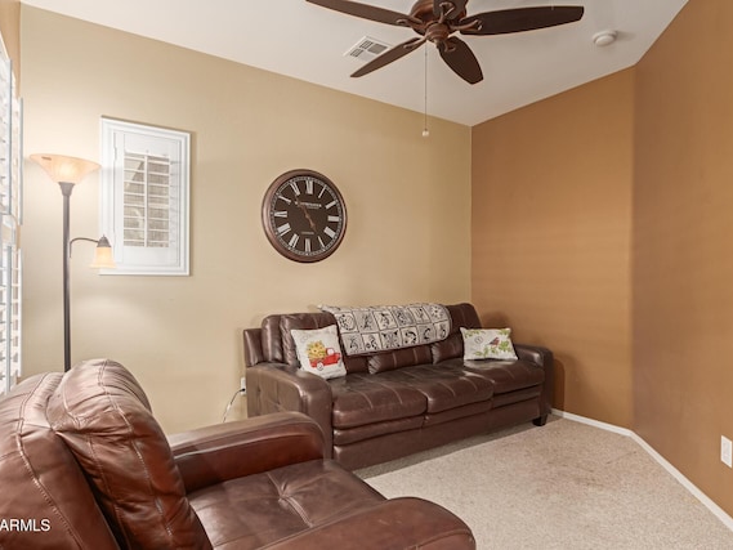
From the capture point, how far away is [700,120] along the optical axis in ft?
8.27

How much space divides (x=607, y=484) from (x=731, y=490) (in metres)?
0.60

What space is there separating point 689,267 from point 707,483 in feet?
3.94

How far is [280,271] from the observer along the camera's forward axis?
362 cm

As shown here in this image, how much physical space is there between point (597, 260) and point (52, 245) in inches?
155

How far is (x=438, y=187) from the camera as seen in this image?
15.0 feet

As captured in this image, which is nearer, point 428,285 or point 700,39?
point 700,39

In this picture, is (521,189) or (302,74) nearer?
(302,74)

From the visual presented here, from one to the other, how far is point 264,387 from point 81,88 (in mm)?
2231

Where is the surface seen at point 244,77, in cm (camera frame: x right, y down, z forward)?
(-94, -151, 343)

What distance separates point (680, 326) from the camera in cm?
273

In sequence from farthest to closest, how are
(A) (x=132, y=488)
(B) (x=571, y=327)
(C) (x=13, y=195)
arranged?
(B) (x=571, y=327) > (C) (x=13, y=195) > (A) (x=132, y=488)

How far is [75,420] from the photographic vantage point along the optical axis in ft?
2.99

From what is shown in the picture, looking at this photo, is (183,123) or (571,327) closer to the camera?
(183,123)

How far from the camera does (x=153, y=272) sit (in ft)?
10.1

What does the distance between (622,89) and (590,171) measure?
65 centimetres

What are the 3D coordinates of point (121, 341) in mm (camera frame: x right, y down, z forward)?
(-1616, 442, 2966)

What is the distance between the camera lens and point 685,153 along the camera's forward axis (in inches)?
105

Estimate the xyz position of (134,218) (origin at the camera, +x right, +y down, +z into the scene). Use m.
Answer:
(-1.56, -0.38, 3.03)

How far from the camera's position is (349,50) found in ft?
10.5

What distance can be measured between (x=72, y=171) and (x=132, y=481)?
216 centimetres

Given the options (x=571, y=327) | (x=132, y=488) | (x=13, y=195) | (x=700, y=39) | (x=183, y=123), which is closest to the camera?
(x=132, y=488)

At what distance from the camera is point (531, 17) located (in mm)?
2152
